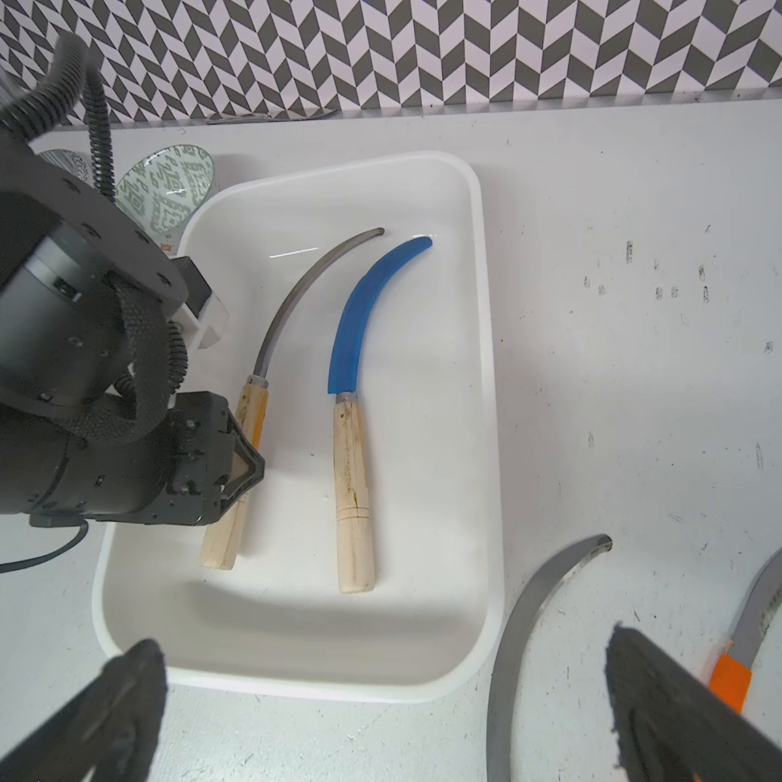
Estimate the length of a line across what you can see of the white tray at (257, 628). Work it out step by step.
Actual size ≈ 35.4 cm
Edges: (298, 174), (298, 695)
Size in the image = 695 − 174 = 521 px
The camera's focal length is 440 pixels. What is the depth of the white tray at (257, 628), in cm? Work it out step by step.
Depth = focal length × actual size / size in the image = 440 × 35.4 / 521 = 29.9 cm
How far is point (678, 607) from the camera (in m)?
0.258
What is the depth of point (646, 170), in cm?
38.4
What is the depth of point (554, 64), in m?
0.422
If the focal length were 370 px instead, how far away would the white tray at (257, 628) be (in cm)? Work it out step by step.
Depth = focal length × actual size / size in the image = 370 × 35.4 / 521 = 25.1 cm
